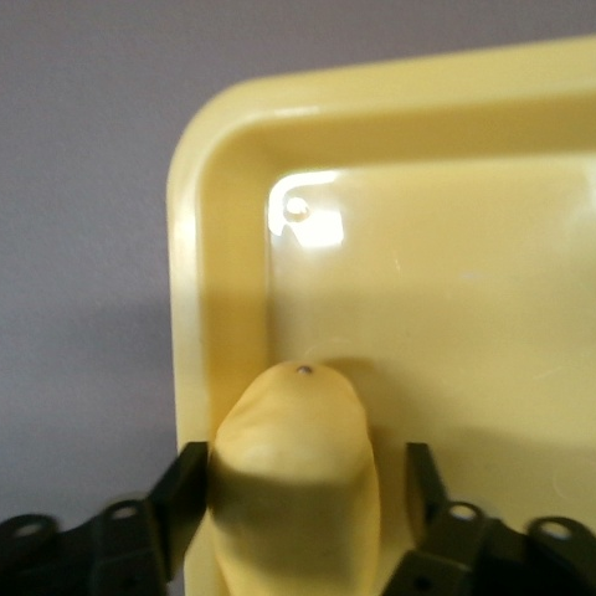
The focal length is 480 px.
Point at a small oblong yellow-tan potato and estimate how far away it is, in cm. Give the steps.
Pixel: (297, 478)
Opposite edges: (207, 479), (378, 479)
Size in the image = 378 - 207 = 171 px
Actual size: about 5.3 cm
Depth = focal length * actual size / size in the image = 480 * 5.3 / 171 = 14.9 cm
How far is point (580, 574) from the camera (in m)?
0.091
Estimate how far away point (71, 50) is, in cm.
21.8
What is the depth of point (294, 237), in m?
0.191
